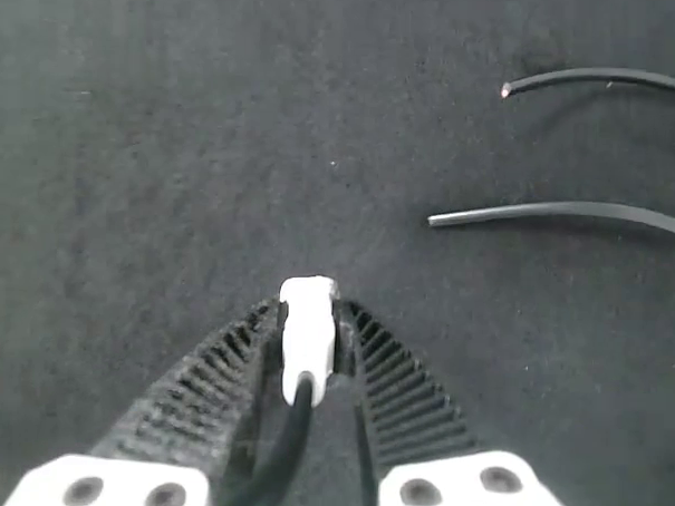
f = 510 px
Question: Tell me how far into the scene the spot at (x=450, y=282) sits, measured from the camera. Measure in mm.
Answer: 194

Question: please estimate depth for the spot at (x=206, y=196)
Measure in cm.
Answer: 19.8

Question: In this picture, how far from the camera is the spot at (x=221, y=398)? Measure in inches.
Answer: 3.6

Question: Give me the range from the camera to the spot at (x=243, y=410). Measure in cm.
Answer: 9.0

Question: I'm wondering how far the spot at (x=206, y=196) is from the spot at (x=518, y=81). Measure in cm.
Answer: 12.4

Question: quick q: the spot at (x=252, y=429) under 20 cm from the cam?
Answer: Yep.

